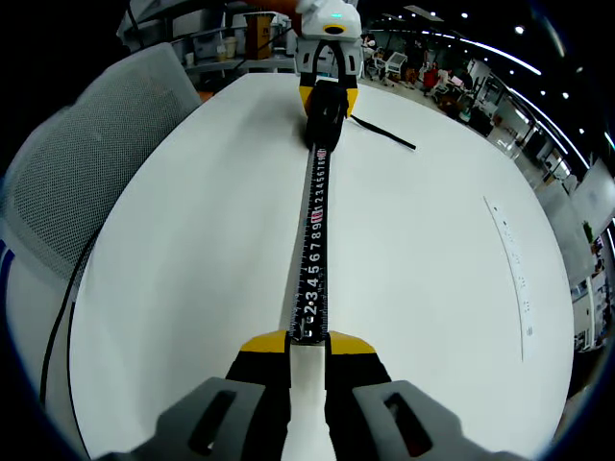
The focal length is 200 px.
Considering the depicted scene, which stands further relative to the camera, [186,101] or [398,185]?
[186,101]

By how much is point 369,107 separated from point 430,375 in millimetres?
488

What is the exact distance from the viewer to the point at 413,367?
13.1cm

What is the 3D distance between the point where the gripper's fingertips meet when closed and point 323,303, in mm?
18

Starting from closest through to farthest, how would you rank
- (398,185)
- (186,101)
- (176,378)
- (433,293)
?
(176,378)
(433,293)
(398,185)
(186,101)

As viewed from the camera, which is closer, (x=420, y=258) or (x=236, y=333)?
(x=236, y=333)

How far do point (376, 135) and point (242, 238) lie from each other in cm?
27.5

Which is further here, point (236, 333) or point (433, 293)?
point (433, 293)

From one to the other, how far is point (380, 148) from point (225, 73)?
198.7cm

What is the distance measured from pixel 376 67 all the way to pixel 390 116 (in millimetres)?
4060

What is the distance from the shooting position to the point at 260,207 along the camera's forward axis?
0.632 feet

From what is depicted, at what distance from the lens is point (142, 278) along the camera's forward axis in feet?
0.445

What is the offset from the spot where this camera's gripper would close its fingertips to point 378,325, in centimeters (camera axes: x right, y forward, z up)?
(4.9, 2.4, -1.0)

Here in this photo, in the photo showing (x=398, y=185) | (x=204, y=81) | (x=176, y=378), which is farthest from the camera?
(x=204, y=81)

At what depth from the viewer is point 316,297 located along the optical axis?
0.135 m

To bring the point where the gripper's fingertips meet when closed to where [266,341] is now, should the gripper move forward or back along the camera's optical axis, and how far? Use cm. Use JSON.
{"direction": "back", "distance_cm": 3.6}

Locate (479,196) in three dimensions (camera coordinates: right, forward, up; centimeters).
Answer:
(31.3, 28.1, 7.6)

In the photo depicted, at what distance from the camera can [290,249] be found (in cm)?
17.4

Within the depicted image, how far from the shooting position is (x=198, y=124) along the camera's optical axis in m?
0.271

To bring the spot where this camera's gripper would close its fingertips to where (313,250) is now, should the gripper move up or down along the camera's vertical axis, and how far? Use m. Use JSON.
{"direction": "up", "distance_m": 0.051}

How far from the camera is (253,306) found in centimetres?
14.4

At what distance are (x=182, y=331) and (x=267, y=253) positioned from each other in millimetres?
100

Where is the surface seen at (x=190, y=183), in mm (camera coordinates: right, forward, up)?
(-140, 198, 61)

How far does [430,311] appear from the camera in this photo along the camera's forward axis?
16.0 centimetres

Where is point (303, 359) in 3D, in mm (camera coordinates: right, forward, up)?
(-7, 129, -89)

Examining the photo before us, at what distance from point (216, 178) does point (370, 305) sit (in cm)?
20.6

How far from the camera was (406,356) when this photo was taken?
0.136m
